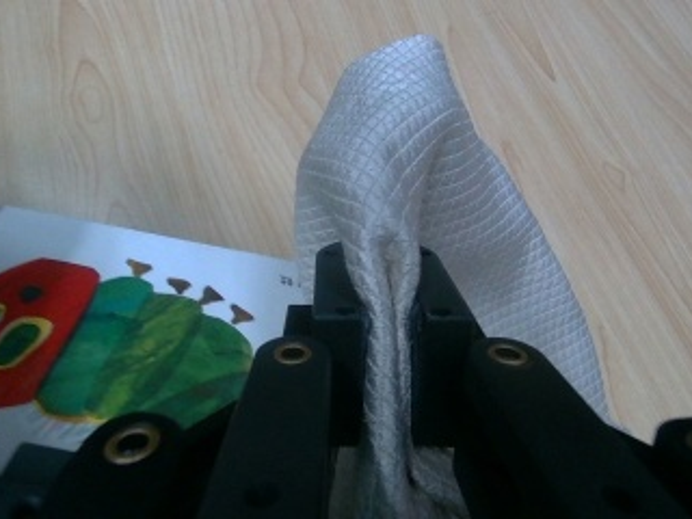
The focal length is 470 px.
> what depth is the point at column 403, row 288 at
Give it in cm. Leave out the unit.
8.6
> Out of the point at column 331, row 169 and the point at column 468, row 370, which one is the farther away?
point at column 331, row 169
> what is distance between the point at column 468, row 370 and the point at column 414, row 401
Give it in cm. Leave out the unit.
1.4
> distance camera the point at column 189, row 85
Give it in cm. Leave out the unit.
27.1
> How far from the camera would you say the point at column 370, row 284 is? Give it in cm. Leave out the unit.
8.5
> How much farther off is the point at column 312, row 85 than the point at column 414, row 401? Give it in cm. Leave out the unit.
20.1
> Please compute the straight-line distance between the point at column 331, row 169 and the point at column 370, row 284. Give it in cm. Leave out the unit.
2.6
